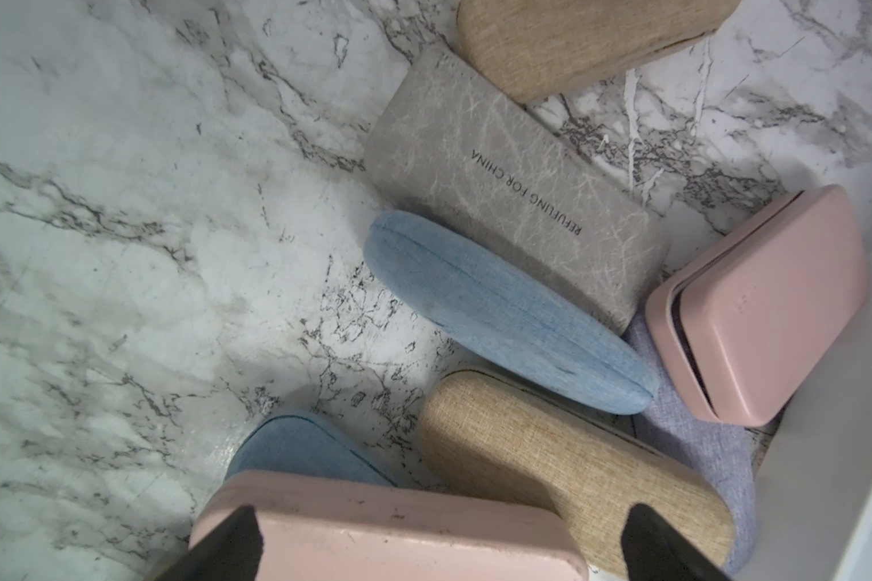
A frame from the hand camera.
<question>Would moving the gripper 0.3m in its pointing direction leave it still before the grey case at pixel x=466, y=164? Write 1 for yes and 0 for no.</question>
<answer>0</answer>
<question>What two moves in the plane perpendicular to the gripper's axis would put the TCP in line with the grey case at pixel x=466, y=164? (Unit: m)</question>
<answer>It's 0.016m to the right and 0.062m up in the gripper's frame.</answer>
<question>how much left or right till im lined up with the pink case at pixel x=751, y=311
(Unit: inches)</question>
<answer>Maybe 5.7in to the right.</answer>
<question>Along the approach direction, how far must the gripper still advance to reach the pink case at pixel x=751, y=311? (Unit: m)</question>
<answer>About 0.093m, forward only.</answer>
